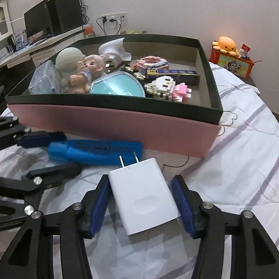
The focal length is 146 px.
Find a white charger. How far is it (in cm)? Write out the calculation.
Pixel: (143, 192)
Opposite edges: (114, 200), (166, 182)
Apparent size = √((166 - 114)² + (200 - 182)²) = 55 px
Actual size ≈ 3.7 cm
Distance = focal length × actual size / apparent size = 146 × 3.7 / 55 = 9.8 cm
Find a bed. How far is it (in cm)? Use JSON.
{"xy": [250, 169], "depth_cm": 11.9}
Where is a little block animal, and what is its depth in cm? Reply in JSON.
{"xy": [172, 86], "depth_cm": 16.3}
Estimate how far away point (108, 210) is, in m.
0.109
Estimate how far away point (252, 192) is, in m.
0.104
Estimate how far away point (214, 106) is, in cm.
10.6
